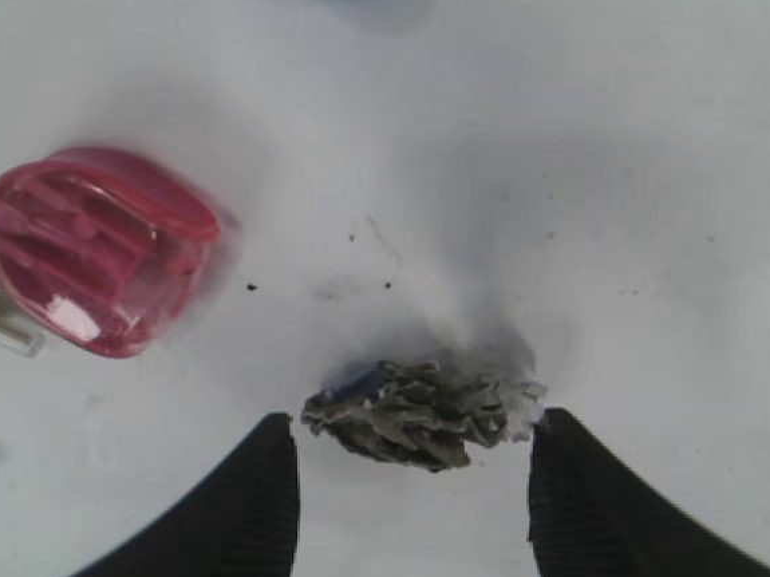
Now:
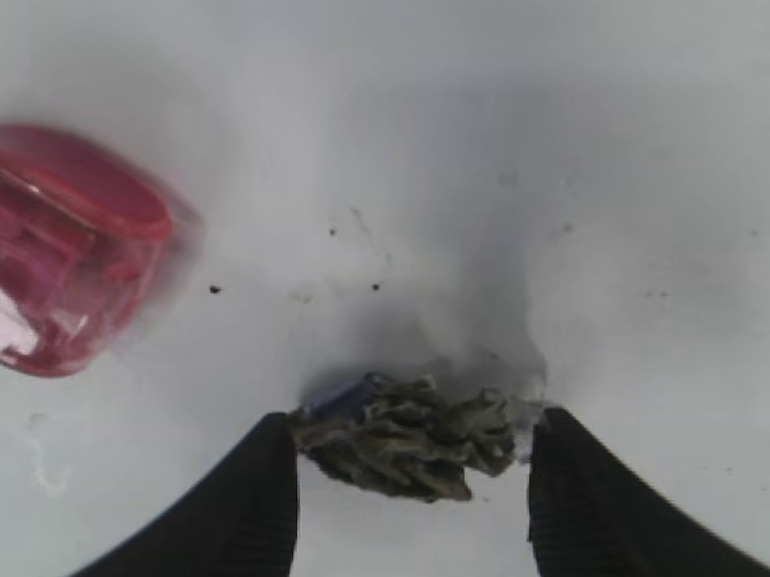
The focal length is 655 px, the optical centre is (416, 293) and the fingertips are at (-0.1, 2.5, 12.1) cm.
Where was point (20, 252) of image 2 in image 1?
[96, 251]
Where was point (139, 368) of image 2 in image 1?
[184, 356]
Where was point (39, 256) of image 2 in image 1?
[111, 255]
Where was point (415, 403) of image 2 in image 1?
[422, 382]
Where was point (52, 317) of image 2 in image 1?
[118, 309]
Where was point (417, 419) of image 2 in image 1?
[423, 397]
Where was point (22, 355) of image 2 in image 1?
[92, 337]
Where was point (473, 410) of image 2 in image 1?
[471, 392]
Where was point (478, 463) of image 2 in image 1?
[476, 435]
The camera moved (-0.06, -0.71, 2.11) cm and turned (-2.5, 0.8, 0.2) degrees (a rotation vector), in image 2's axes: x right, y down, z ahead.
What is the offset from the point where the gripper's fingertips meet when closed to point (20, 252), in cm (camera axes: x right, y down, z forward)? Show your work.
Same point in image 1: (96, 251)
Lens distortion: small
With the camera's turn undone = (96, 251) rotated by (2.5, -0.8, -0.2) degrees = (83, 223)
Shift in x = 83 − 20 = 63 px
Pixels from centre = 83 − 416 = -333 px
Depth = (focal length × move right − pixels from centre × move ahead) / shift = (655 × (-0.06) − (-333) × 2.11) / 63 = (-39.3 − (-702.63)) / 63 = 663.33 / 63 = 10.5 cm
Right of the camera = (x − centre x) × depth / focal length = (20 − 416) × 10.5 / 655 = -6.3 cm
Down from the camera = (y − centre y) × depth / focal length = (252 − 293) × 10.5 / 655 = -0.7 cm
Offset = (right, down, depth) − fingertips = (-6.3, -0.7, 10.5) − (-0.1, 2.5, 12.1) = (-6.2, -3.2, -1.6) cm
Between the fingers? no
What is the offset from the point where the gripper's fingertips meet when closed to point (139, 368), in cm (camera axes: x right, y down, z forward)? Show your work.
Same point in image 1: (184, 356)
Lens distortion: small
With the camera's turn undone = (184, 356) rotated by (2.5, -0.8, -0.2) degrees = (175, 328)
Shift in y = 328 − 368 = -40 px
Pixels from centre = 328 − 293 = 35 px
Depth = (focal length × move down − pixels from centre × move ahead) / shift = (655 × (-0.71) − 35 × 2.11) / (-40) = (-465.05 − 73.85) / (-40) = -538.9 / (-40) = 13.5 cm
Right of the camera = (x − centre x) × depth / focal length = (139 − 416) × 13.5 / 655 = -5.7 cm
Down from the camera = (y − centre y) × depth / focal length = (368 − 293) × 13.5 / 655 = 1.5 cm
Offset = (right, down, depth) − fingertips = (-5.7, 1.5, 13.5) − (-0.1, 2.5, 12.1) = (-5.6, -1.0, 1.4) cm
Between the fingers? no
